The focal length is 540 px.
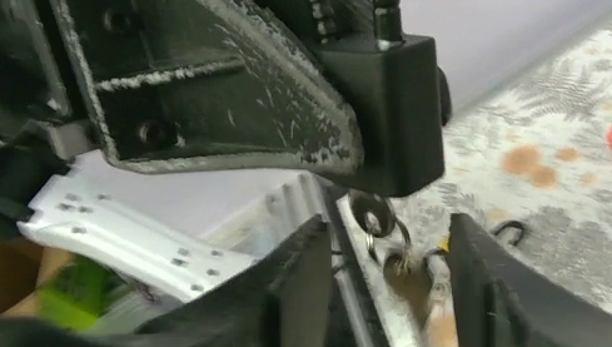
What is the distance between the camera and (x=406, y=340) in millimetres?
551

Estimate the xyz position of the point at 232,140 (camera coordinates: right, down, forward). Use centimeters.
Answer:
(-1.7, -0.8, 13.4)

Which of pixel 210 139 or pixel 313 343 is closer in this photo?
pixel 313 343

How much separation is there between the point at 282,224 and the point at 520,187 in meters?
0.344

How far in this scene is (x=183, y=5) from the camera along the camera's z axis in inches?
5.14

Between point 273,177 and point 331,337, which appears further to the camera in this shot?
point 273,177

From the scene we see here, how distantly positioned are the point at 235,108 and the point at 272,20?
0.023m

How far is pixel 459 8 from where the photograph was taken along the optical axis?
0.712 meters

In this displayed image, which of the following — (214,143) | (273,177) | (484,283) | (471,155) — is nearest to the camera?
(484,283)

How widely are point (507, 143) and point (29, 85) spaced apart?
523 millimetres

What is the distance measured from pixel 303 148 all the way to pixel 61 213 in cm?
43.0

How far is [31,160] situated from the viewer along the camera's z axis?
1.616 ft

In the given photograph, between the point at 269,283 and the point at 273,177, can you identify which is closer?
the point at 269,283

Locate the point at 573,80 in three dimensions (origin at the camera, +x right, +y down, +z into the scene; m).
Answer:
(0.335, -0.116, 0.634)

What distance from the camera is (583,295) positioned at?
46.6cm

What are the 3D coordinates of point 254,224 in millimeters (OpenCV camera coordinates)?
(-72, 75, 824)

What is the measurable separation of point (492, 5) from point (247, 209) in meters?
0.472

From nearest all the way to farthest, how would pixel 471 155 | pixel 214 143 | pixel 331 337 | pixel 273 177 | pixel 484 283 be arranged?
pixel 484 283 → pixel 214 143 → pixel 331 337 → pixel 471 155 → pixel 273 177

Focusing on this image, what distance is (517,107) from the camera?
66.3 cm

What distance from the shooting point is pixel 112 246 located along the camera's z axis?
0.492m

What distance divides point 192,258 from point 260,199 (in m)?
0.355

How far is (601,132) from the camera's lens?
1.844 feet

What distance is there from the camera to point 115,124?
149mm
